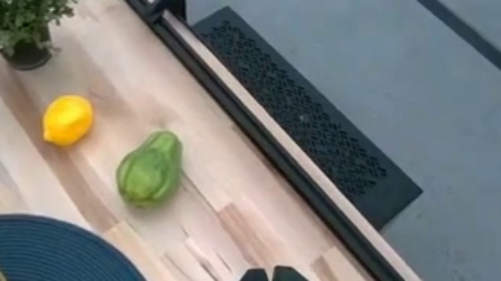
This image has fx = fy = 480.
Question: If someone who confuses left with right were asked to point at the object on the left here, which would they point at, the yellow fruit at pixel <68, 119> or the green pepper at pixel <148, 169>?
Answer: The green pepper.

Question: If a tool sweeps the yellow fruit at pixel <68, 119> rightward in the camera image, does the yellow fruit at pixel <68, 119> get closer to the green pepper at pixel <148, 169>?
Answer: Yes.

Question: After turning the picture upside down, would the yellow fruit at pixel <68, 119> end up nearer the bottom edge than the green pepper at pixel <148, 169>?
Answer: Yes.

